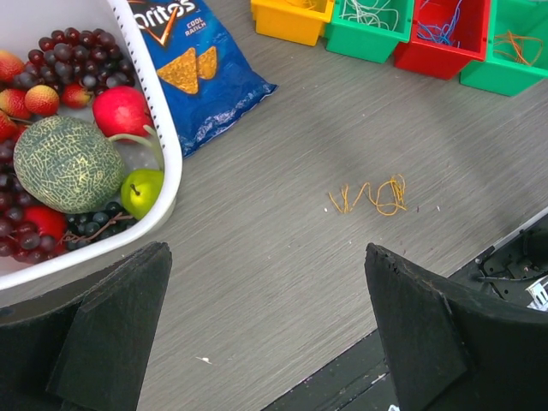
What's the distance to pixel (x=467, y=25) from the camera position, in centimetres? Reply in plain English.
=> In this image, the depth of pixel (x=467, y=25) is roughly 54.0 centimetres.
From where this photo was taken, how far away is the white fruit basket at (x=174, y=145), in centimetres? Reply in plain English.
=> Seen from the camera, the white fruit basket at (x=174, y=145) lies at a depth of 36.3 centimetres.
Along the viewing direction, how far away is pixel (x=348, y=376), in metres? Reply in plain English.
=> Along the camera's viewing axis, pixel (x=348, y=376) is 0.485 metres out.
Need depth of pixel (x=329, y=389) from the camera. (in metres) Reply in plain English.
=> From where the picture was taken, pixel (x=329, y=389) is about 0.479 metres away.
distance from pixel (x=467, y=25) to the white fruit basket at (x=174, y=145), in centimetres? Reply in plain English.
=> Taking depth into account, pixel (x=467, y=25) and the white fruit basket at (x=174, y=145) are 51.3 centimetres apart.
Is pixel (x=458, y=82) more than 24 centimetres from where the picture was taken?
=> Yes
